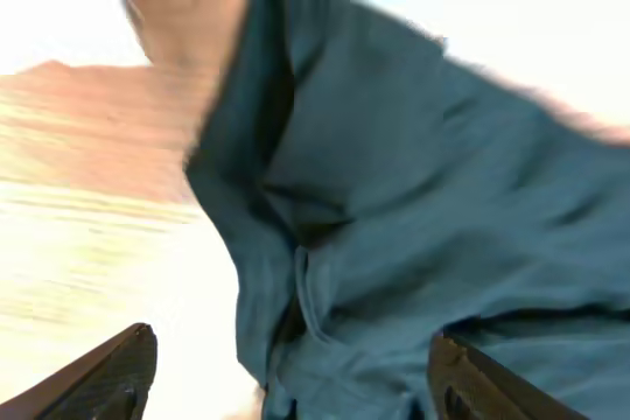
**Question:** Tell me whether the dark garment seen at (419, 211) is left or right of the end effector.
**Answer:** right

**Question:** If the gripper moves 60 mm in the direction it points, is it still short of the dark garment, or not? (yes/no)
**Answer:** yes

